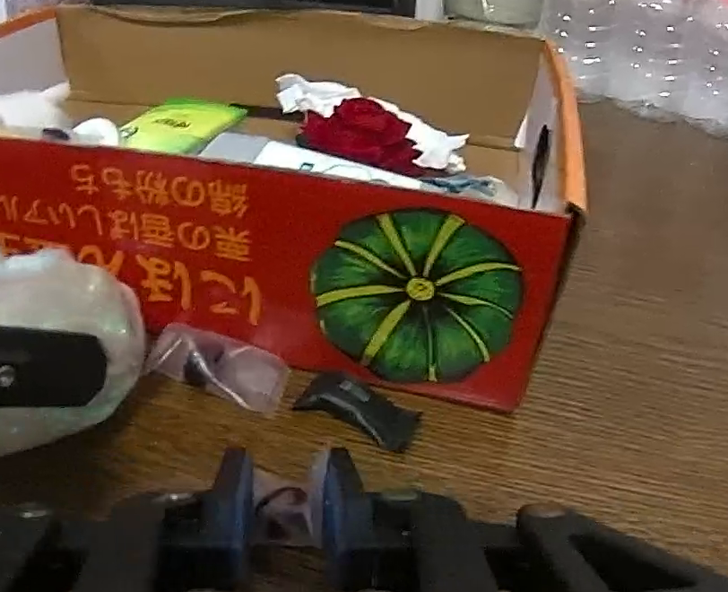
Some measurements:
1. How far into the scene is pixel [522, 584], counting from the camera?
(1) 8.5cm (2) 4.0cm
1
2. how far pixel [657, 121] from pixel [493, 402]
(1) 19.3cm (2) 40.2cm (3) 83.6cm (4) 173.8cm
2
3. I need the actual distance from pixel [522, 584] to pixel [696, 355], not the on-screen one.
(1) 19.2cm (2) 39.9cm (3) 27.7cm
1
